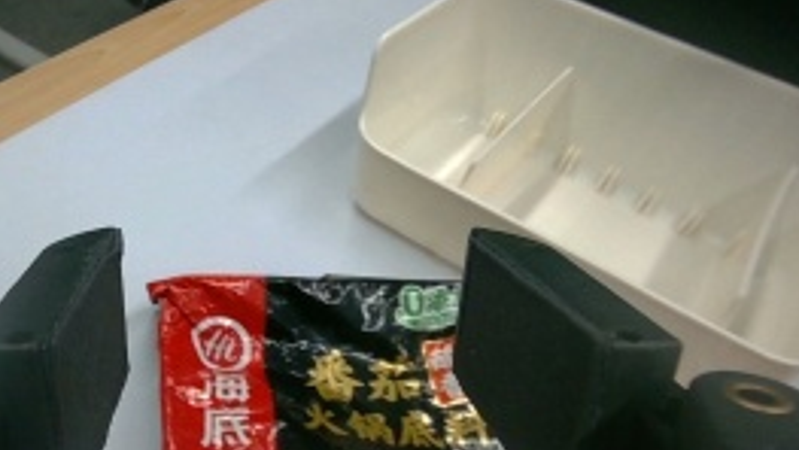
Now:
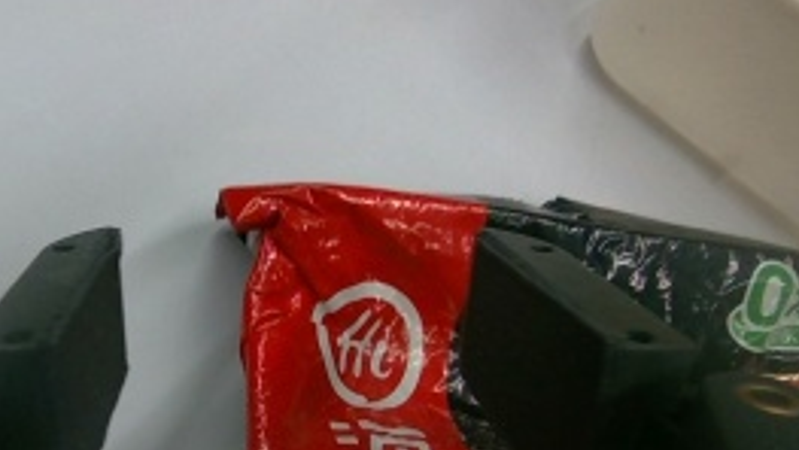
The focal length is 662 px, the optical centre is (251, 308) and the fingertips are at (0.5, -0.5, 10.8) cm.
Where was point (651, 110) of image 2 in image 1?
[391, 227]
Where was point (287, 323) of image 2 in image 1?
[178, 337]
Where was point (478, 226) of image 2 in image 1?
[266, 283]
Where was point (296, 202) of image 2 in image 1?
[176, 281]
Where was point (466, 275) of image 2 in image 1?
[262, 305]
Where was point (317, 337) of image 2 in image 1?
[193, 342]
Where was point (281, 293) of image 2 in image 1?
[174, 324]
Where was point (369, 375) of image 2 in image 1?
[222, 358]
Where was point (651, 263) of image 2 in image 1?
[350, 293]
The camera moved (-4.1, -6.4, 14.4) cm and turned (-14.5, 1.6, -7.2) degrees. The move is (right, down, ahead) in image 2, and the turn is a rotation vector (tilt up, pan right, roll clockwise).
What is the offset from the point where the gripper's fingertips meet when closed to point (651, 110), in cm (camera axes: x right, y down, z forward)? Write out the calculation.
In image 1: (391, 227)
Lens distortion: small
Without the rotation = (391, 227) rotated by (14.5, -1.6, 7.2) degrees = (400, 68)
Parallax in x = 400 - 651 = -251 px
Pixels from centre = 400 - 251 = 149 px
Depth = (focal length * move right - pixels from centre * move ahead) / parallax = (662 * (-4.1) - 149 * 14.4) / (-251) = (-2714.2 - 2145.6) / (-251) = -4859.8 / (-251) = 19.4 cm
Right of the camera = (x - centre x) * depth / focal length = (651 - 251) * 19.4 / 662 = 11.7 cm
Down from the camera = (y - centre y) * depth / focal length = (110 - 308) * 19.4 / 662 = -5.8 cm
From the fingertips = (right, down, depth) - fingertips = (11.7, -5.8, 19.4) - (0.5, -0.5, 10.8) = (11.2, -5.3, 8.6) cm
Between the fingers? no
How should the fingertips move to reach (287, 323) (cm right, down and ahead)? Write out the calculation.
In image 1: (178, 337)
Lens distortion: small
Without the rotation = (178, 337) rotated by (14.5, -1.6, 7.2) degrees = (165, 157)
Parallax in y = 157 - 323 = -166 px
Pixels from centre = 157 - 308 = -151 px
Depth = (focal length * move down - pixels from centre * move ahead) / parallax = (662 * (-6.4) - (-151) * 14.4) / (-166) = (-4236.8 - (-2174.4)) / (-166) = -2062.4 / (-166) = 12.4 cm
Right of the camera = (x - centre x) * depth / focal length = (287 - 251) * 12.4 / 662 = 0.7 cm
Down from the camera = (y - centre y) * depth / focal length = (323 - 308) * 12.4 / 662 = 0.3 cm
From the fingertips = (right, down, depth) - fingertips = (0.7, 0.3, 12.4) - (0.5, -0.5, 10.8) = (0.2, 0.8, 1.6) cm
Between the fingers? maybe
